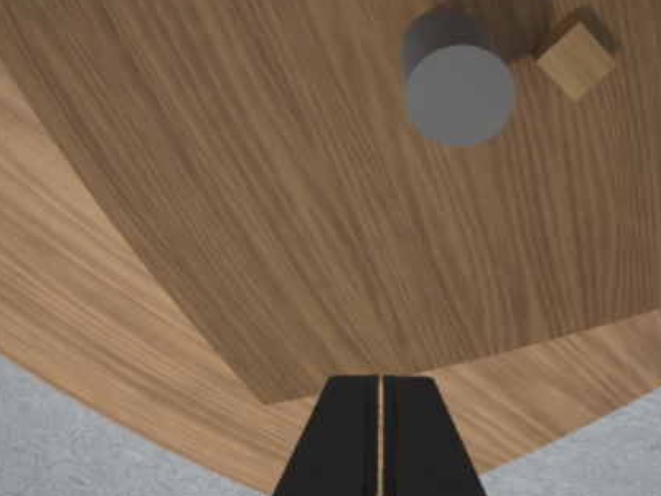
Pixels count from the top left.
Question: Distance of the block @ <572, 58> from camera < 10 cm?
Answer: No

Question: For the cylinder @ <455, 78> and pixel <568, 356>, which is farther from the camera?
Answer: pixel <568, 356>

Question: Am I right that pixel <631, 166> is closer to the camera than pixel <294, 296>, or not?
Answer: Yes

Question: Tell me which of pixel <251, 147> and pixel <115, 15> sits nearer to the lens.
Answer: pixel <115, 15>

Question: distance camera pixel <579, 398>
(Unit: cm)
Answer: 41.8

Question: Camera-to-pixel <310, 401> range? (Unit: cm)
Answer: 43.9

